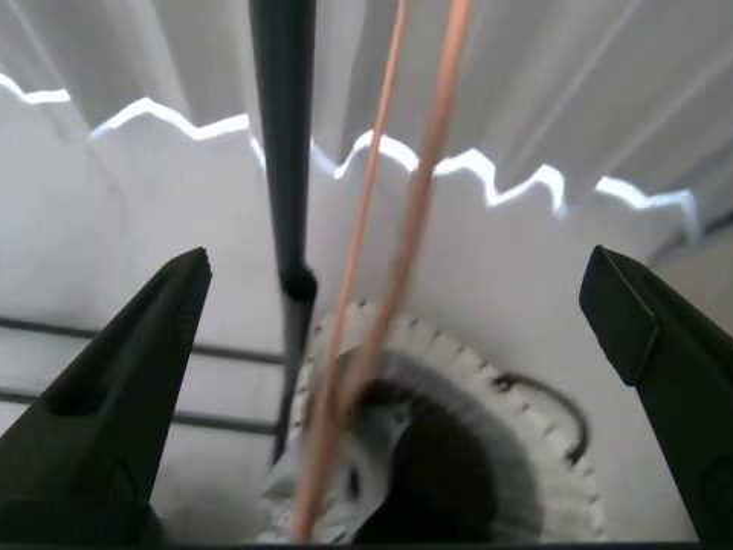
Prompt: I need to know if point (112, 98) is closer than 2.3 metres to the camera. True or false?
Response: True

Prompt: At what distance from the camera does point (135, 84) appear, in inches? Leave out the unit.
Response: 44.1

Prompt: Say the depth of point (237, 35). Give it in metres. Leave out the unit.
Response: 0.956

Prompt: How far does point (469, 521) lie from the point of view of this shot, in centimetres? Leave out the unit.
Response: 91.3

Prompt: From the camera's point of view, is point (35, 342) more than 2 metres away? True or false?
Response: False

